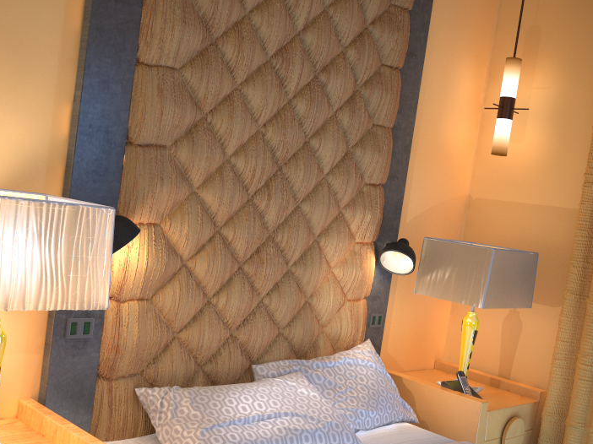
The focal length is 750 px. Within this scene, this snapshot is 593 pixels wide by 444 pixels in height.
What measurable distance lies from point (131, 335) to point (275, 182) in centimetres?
92

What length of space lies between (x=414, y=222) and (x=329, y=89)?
3.47ft

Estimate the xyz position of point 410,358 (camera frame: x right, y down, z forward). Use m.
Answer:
(0.66, 0.79, 4.28)

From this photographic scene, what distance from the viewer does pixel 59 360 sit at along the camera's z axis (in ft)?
8.76

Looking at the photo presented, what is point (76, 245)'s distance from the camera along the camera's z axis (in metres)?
2.08

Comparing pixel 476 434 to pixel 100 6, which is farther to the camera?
pixel 476 434

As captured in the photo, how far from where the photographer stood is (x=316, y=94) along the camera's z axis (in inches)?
132

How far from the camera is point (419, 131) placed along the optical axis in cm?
407

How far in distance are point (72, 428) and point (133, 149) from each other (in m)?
1.00

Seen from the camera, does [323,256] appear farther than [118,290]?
Yes

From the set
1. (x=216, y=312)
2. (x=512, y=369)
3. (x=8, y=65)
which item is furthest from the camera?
(x=512, y=369)

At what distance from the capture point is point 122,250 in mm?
2772

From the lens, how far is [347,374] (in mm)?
3459

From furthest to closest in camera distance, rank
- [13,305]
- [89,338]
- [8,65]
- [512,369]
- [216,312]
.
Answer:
[512,369] > [216,312] > [89,338] > [8,65] > [13,305]

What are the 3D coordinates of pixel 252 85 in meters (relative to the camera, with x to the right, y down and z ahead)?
(-0.18, -0.56, 3.10)

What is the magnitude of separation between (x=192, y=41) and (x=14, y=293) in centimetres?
128

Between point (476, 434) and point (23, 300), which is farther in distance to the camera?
point (476, 434)

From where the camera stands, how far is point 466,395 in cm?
365

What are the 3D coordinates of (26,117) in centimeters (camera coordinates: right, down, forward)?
(-90, -35, 255)

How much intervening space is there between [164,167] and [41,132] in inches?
18.0

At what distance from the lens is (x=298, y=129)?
10.8 ft

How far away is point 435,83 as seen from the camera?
412cm

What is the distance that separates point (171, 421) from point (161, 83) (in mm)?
1241
